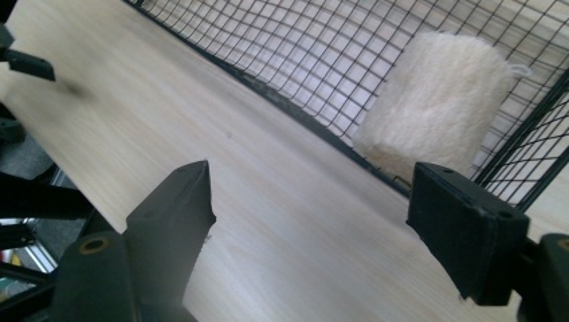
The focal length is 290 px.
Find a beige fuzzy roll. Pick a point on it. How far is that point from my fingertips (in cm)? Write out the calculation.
Where the fingertips would meet: at (306, 183), depth ≈ 11.2 cm
Beige fuzzy roll: at (430, 117), depth ≈ 14.9 cm
Forward = object depth - fingertip depth = 14.9 - 11.2 = 3.7 cm
Right of the fingertips ≈ 6.6 cm
Down from the fingertips ≈ -3.1 cm
Distance = √(forward² + right² + down²) = √(3.7² + 6.6² + (-3.1)²) = 8.2 cm
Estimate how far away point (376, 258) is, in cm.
21.1
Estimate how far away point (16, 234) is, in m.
1.233
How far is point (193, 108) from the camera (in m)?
0.279
